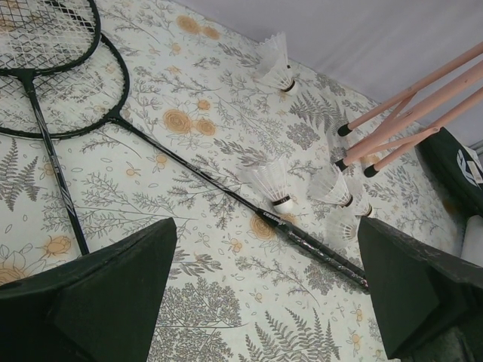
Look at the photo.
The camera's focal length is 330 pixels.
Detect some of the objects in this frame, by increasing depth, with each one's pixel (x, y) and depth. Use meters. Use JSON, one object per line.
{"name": "white shuttlecock", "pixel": [270, 179], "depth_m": 0.431}
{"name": "white cylinder", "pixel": [287, 206], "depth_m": 0.449}
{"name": "white shuttlecock", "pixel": [328, 185], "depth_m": 0.489}
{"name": "white shuttlecock", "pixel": [361, 205], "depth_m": 0.518}
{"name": "white shuttlecock", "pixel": [342, 226], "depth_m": 0.519}
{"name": "white shuttlecock", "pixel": [274, 70], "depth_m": 0.534}

